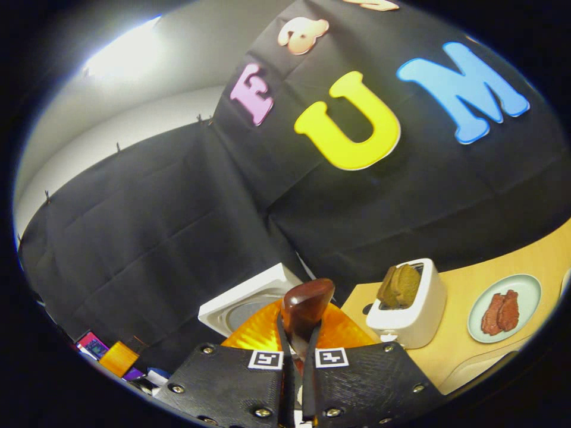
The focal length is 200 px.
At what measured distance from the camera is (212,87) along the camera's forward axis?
1679 millimetres

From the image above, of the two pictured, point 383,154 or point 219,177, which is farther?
point 219,177

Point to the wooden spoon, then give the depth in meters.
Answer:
(304,306), 0.087 meters

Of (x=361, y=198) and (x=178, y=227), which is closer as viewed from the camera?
(x=361, y=198)

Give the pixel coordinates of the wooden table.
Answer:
(533,249)

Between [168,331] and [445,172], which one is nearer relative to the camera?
[445,172]

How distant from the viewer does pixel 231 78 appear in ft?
2.202

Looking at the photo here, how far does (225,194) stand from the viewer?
915 mm

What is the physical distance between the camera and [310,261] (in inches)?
35.61

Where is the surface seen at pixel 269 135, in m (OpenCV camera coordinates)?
(-0.070, -0.361, 0.719)

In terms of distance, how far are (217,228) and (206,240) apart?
10.3cm

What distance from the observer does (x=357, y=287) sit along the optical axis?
0.748m

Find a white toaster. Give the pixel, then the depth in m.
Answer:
[411,312], 0.265 m

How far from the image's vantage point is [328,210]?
28.11 inches

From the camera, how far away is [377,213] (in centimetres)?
58.4

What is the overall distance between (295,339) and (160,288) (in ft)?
4.062

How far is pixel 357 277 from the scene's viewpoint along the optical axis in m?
0.751

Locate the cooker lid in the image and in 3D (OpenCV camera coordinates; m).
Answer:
(244, 303), at (-0.071, 0.171, 0.287)

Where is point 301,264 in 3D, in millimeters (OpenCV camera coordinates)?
(81, 288, 934)

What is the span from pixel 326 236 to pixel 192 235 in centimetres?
68.9

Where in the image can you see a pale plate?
(530,291)

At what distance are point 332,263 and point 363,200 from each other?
374 mm
